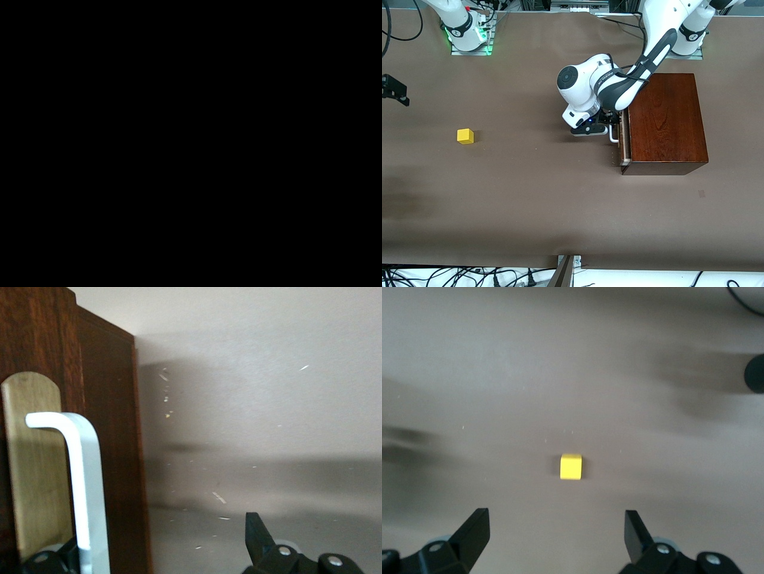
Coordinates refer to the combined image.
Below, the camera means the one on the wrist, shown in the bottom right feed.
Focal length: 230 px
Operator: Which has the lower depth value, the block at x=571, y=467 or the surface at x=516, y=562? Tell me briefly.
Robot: Should be the block at x=571, y=467.
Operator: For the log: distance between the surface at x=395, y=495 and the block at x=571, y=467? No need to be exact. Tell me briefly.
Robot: Somewhere around 50 centimetres.
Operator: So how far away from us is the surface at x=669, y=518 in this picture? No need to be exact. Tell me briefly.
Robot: Looks like 60 centimetres.
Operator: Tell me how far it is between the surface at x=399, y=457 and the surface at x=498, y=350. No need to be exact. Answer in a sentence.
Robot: It comes to 40 centimetres.
